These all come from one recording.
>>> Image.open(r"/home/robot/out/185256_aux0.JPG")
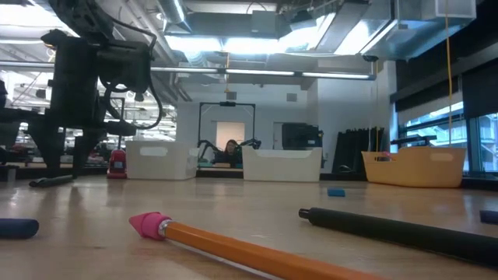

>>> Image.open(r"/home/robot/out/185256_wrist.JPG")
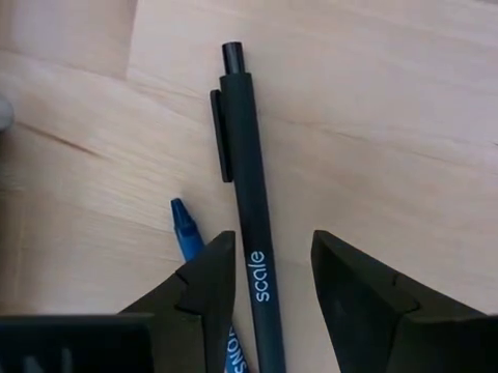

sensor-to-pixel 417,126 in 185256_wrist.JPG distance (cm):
10.9
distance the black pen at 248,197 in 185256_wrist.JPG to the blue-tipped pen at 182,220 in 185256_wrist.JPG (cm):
2.5
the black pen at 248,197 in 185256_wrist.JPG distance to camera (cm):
11.0
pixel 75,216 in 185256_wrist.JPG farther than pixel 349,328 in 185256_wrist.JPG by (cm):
4.9
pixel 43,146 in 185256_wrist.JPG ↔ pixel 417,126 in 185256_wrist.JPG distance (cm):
12.9
